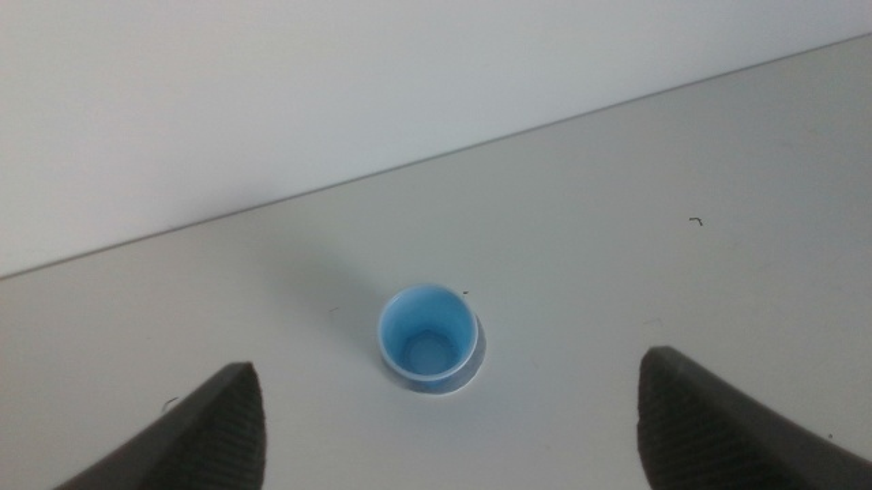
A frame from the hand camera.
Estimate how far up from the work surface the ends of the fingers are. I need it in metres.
I'd estimate 0.383 meters.

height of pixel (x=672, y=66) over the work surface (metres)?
Its height is 0.048 meters.

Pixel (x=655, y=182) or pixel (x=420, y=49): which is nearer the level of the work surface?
Pixel (x=655, y=182) is lower.

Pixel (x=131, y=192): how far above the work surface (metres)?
Its height is 0.070 meters.

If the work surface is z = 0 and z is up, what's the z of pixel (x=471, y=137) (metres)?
It's 0.016 meters up.

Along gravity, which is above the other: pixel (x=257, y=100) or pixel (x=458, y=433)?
It's pixel (x=257, y=100).

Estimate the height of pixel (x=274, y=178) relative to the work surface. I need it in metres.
It's 0.035 meters up.

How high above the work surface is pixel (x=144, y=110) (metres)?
Its height is 0.157 meters.

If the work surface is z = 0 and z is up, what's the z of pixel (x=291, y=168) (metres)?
It's 0.043 meters up.

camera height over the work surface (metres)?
It's 0.502 meters up.

